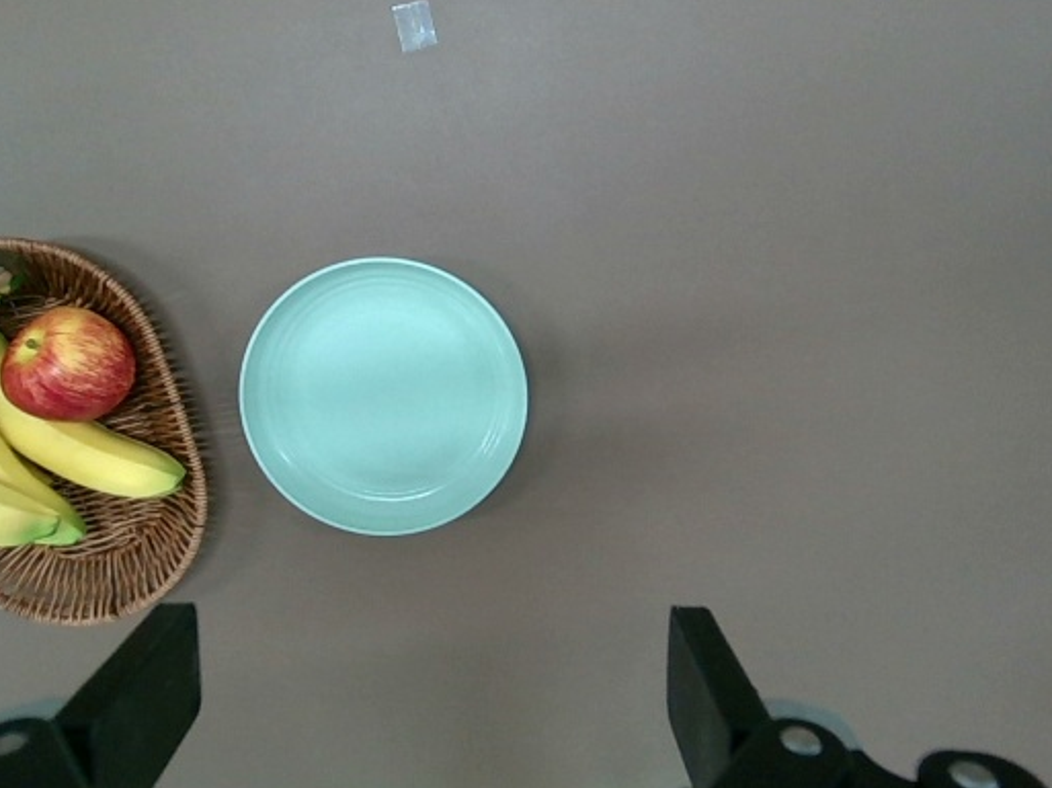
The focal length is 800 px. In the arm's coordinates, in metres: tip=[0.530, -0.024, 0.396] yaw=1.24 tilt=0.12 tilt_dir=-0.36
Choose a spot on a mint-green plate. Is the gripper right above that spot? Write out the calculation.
Mint-green plate: at (384, 397)
Going straight down, the gripper lands at: (472, 299)
Error right in the picture ≈ -0.065 m
Error up in the picture ≈ -0.071 m
Picture right, in the arm's axes = (cos(yaw), sin(yaw)) = (cos(1.24), sin(1.24)) = (0.325, 0.946)
Picture up, in the arm's axes = (-sin(yaw), cos(yaw)) = (-0.946, 0.325)
Move = error right * picture right + error up * picture up = -0.065 * (0.325, 0.946) + (-0.071) * (-0.946, 0.325) = (0.046, -0.085) m
Goal = tip + move = (0.530, -0.024) + (0.046, -0.085) = (0.576, -0.109) m
Length of the move = sqrt(0.046^2 + (-0.085)^2) = 0.097 m
Lined up (within 0.02 m)? 0.097 >= 0.02, so no
